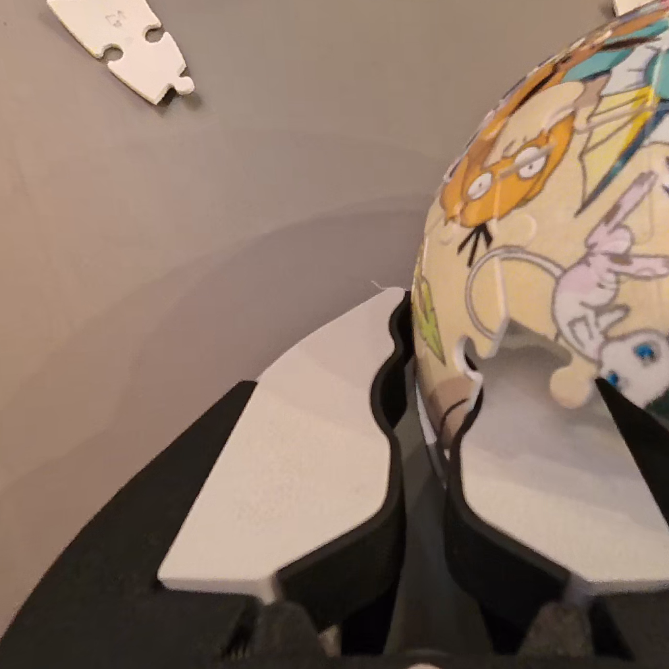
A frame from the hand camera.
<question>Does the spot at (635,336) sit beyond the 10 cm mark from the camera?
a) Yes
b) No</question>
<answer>b</answer>
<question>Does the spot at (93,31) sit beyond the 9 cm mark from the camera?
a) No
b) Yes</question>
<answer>b</answer>
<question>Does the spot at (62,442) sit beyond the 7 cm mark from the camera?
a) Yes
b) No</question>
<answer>a</answer>
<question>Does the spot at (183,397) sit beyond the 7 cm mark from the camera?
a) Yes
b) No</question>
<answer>a</answer>
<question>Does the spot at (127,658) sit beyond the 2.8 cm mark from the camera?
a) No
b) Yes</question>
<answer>b</answer>
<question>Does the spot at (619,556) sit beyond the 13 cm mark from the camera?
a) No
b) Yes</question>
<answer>a</answer>
